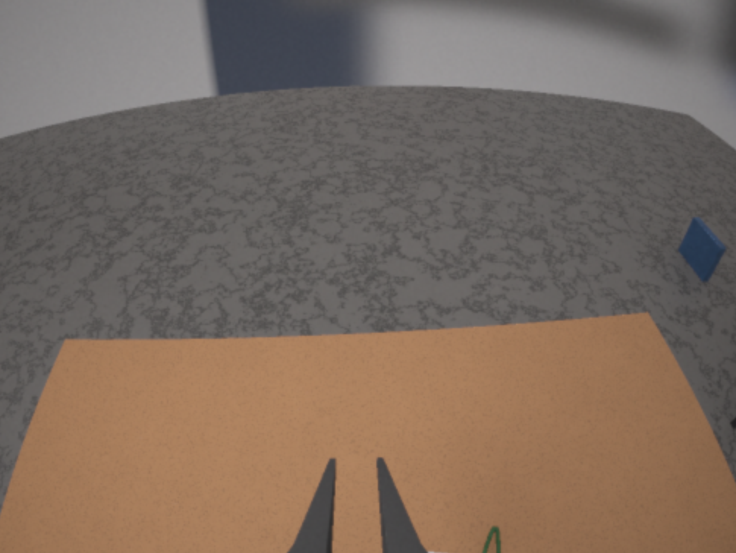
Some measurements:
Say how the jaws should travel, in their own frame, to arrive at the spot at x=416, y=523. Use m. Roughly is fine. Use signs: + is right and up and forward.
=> 0.06, -0.20, 0.20
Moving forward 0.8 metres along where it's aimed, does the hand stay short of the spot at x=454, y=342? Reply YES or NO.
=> NO.
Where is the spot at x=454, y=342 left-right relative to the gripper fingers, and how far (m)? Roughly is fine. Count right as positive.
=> 0.13
